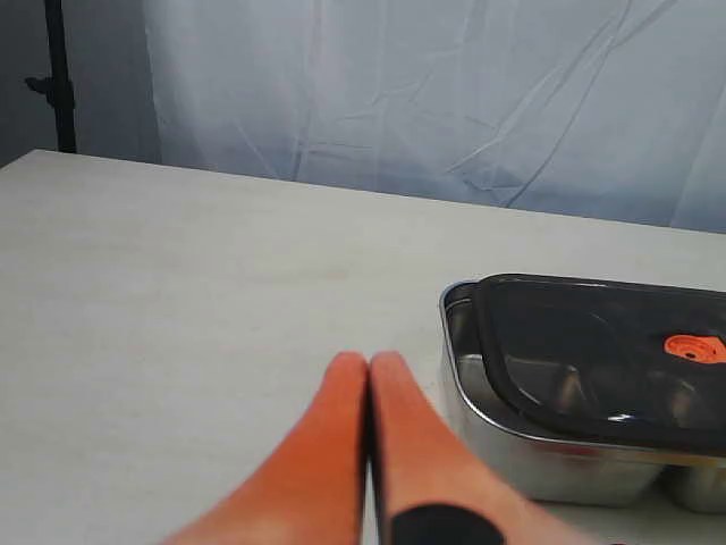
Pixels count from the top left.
- Give me the range from the camera to the lunch box @ 543,455. (in inches) Roughly is fine. Say it as you would aloud.
- Twelve inches.
- Is point 283,457 more remote from the camera than the dark stand @ 56,80?
- No.
- depth from camera for point 157,265
(in inches) Roughly is fine. Say it as you would aloud.
- Twenty inches.
- Quick one: point 503,370 or point 566,156, which is farther out from the camera?
- Point 566,156.
- What's the 3D distance the lunch box @ 543,455 to the dark stand @ 56,80 in inches? Roughly is fine. Say it as you would aloud.
- Twenty-seven inches.
- Distance of point 503,370 relative to point 283,457 in inches? Roughly is fine. Say it as you would aloud.
- Ten inches.
- Let me check the distance from point 221,239 to point 577,44. (in inches) Roughly is fine. Say it as you would aloud.
- Eighteen inches.
